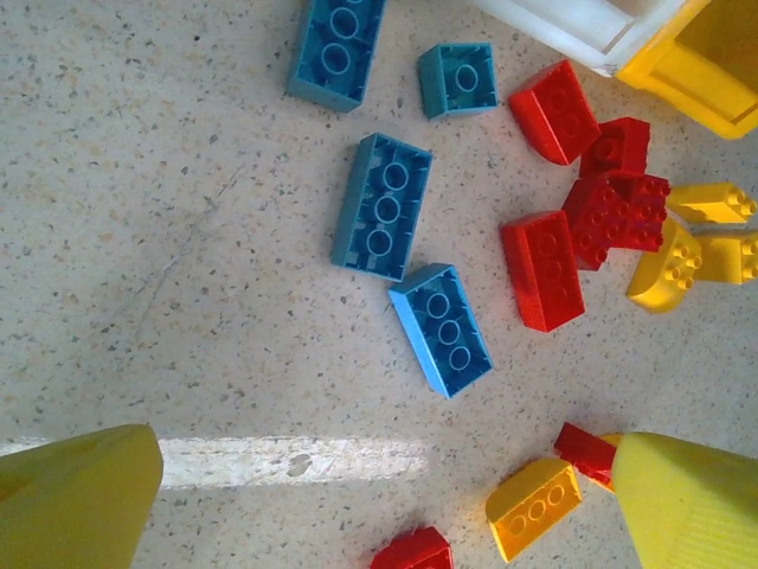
Is the yellow lego at pixel (527,504) located up or down from the blue brick at pixel (432,307), as seen in the picture? Answer in JSON.
=> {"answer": "down"}
Is the yellow lego at pixel (527,504) thinner than 20 millimetres across? Answer in JSON.
=> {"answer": false}
Is the blue brick at pixel (432,307) too wide to fit between gripper fingers opened all the way to 20 millimetres? Answer in JSON.
=> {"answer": true}
To place the yellow lego at pixel (527,504) at the horizontal centre of the image, should we move it left or right? Answer in JSON.
=> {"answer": "left"}
